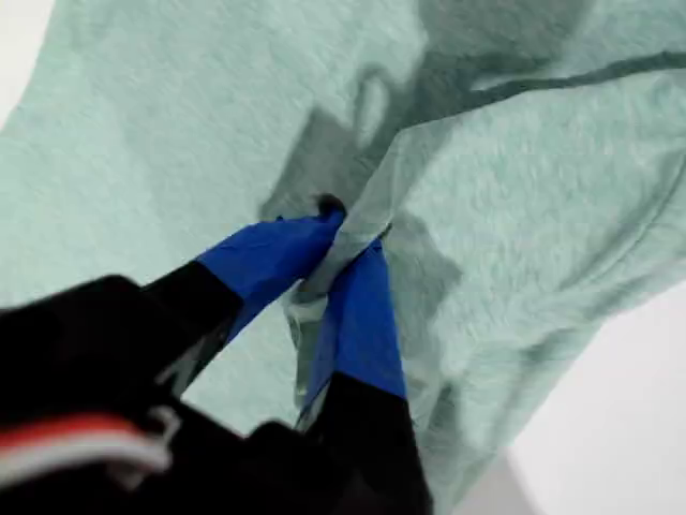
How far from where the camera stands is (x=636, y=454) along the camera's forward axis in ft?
0.615

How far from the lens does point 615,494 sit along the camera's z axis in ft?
0.636

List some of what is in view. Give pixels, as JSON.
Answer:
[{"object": "t-shirt", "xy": [160, 129]}]

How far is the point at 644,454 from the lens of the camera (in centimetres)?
18.7
